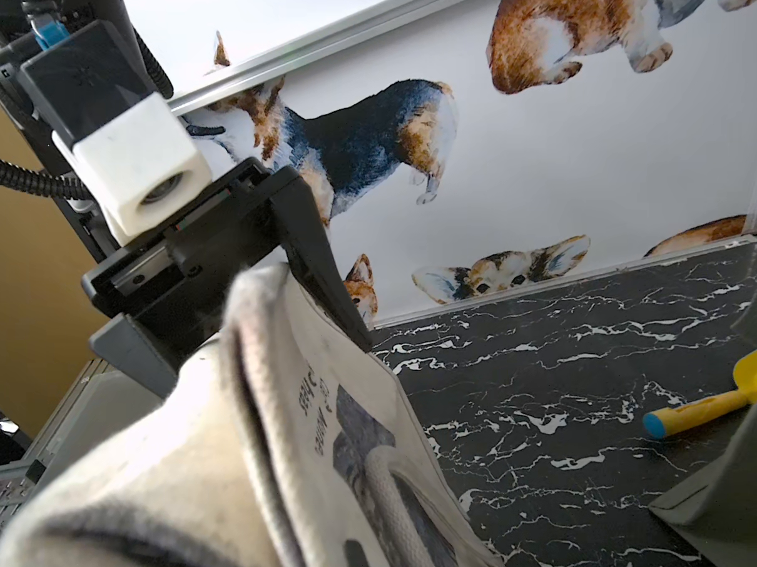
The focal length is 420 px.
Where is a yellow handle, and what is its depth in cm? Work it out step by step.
Position in the image: (665, 422)
Endpoints: (646, 428), (747, 397)
Size in pixels = sqrt((747 - 646)^2 + (428 - 397)^2) = 106 px
Physical size: about 10.5 cm
Depth = focal length * physical size / size in pixels = 420 * 10.5 / 106 = 41.6 cm
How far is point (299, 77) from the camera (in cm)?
57.6
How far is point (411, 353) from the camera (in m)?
0.661
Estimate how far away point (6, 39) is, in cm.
17.0
